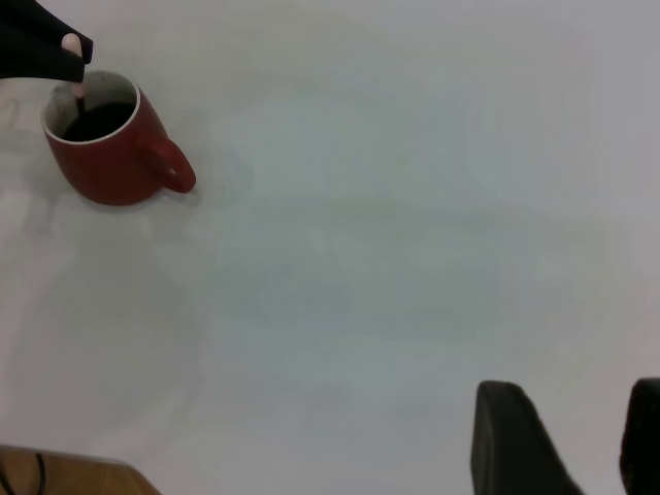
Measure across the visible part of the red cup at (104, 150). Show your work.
Physical size ≈ 10.0 cm
Edge pixels: (65, 176), (157, 116)
Size in the image = √((157 − 65)² + (176 − 116)²) = 110 px
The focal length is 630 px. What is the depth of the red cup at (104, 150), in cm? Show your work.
Distance = focal length × physical size / size in the image = 630 × 10.0 / 110 = 57.3 cm
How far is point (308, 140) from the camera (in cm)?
61.8
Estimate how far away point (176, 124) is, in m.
0.63
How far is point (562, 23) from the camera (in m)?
0.70
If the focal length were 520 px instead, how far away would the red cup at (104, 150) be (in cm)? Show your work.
Distance = focal length × physical size / size in the image = 520 × 10.0 / 110 = 47.3 cm
